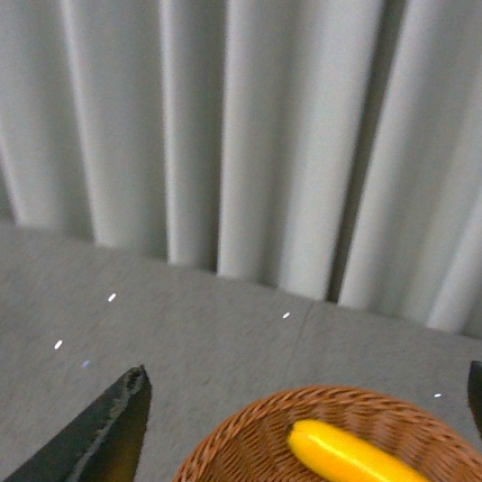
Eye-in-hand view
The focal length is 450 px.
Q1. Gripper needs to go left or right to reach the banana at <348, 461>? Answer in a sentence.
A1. To line up with the banana at <348, 461>, the gripper must shift right.

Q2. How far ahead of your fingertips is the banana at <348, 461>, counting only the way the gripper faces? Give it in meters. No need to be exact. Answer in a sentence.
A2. Along the tool axis, the banana at <348, 461> sits beyond the tool tip by 0.16 m.

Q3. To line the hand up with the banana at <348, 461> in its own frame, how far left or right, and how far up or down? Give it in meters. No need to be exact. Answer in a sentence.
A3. It's 0.06 m right and 0.23 m down in the gripper's frame.

